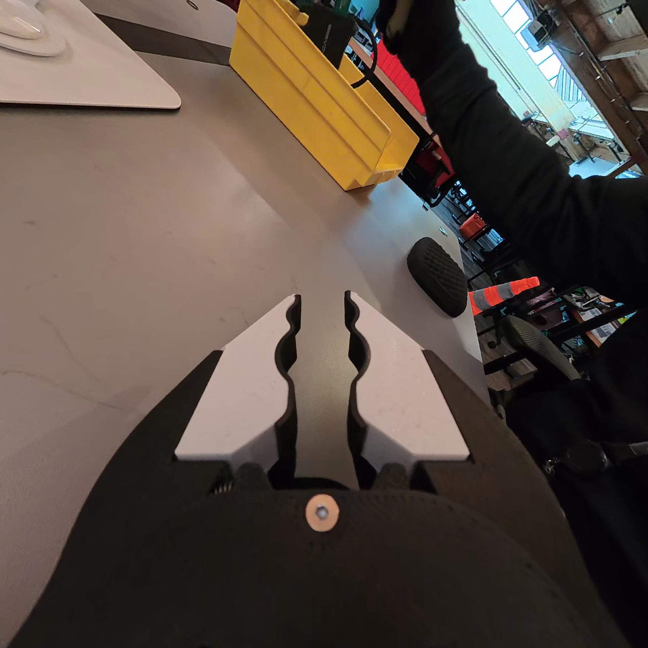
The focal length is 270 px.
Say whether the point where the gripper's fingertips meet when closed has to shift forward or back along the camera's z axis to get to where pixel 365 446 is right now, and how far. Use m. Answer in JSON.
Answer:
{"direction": "back", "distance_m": 0.080}

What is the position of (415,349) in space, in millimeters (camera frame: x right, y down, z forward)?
(32, 9, 94)

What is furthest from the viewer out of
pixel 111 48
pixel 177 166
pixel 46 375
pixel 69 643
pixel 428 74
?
pixel 428 74

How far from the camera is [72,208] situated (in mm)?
161

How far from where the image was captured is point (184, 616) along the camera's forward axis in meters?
0.04

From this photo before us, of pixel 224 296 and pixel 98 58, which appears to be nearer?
pixel 224 296

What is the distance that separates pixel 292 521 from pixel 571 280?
0.50 m

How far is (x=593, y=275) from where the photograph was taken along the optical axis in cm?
36.1

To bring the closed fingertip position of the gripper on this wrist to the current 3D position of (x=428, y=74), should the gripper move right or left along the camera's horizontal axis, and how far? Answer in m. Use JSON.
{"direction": "right", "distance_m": 0.152}

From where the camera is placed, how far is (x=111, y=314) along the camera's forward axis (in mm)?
145

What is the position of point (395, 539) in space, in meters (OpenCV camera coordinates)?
(0.012, 0.036, 0.046)

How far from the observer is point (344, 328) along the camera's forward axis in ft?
0.84

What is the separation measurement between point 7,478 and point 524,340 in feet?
1.66

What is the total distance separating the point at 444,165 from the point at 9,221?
2452mm

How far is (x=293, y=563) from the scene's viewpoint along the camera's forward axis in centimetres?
4.3

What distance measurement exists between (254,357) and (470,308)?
506mm

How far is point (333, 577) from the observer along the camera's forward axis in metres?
0.04

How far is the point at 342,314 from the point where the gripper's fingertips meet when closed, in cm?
11.5

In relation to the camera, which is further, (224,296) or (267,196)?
(267,196)

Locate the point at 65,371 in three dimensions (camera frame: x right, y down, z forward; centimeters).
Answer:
(-11.6, 2.1, 12.2)

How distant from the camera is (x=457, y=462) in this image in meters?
0.06

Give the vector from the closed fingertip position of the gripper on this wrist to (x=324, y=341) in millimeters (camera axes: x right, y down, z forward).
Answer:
(1, 30, 79)

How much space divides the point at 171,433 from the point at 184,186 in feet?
0.74

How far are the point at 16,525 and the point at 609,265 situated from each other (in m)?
0.54

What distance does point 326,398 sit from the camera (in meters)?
0.20

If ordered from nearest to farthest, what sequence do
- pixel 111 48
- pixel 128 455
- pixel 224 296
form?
pixel 128 455
pixel 224 296
pixel 111 48

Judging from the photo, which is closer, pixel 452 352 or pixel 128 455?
pixel 128 455
